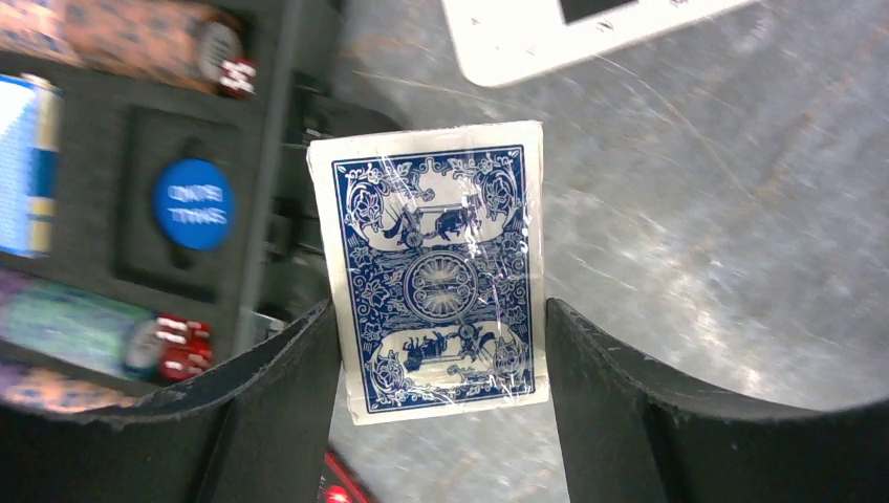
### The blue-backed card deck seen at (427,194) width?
6.1 centimeters

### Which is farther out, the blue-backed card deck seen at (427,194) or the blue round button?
The blue round button

